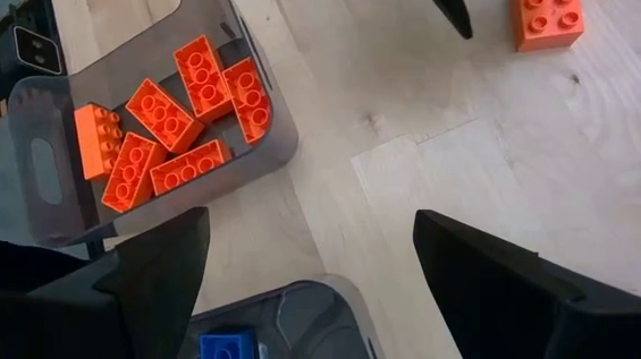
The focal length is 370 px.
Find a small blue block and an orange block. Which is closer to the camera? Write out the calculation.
Small blue block: at (220, 343), depth ≈ 25.4 cm
Orange block: at (546, 18), depth ≈ 22.5 cm
Compare the depths: 22.5 < 25.4
Closer: orange block
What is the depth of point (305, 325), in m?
0.263
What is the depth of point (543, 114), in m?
0.237
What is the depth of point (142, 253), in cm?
7.2
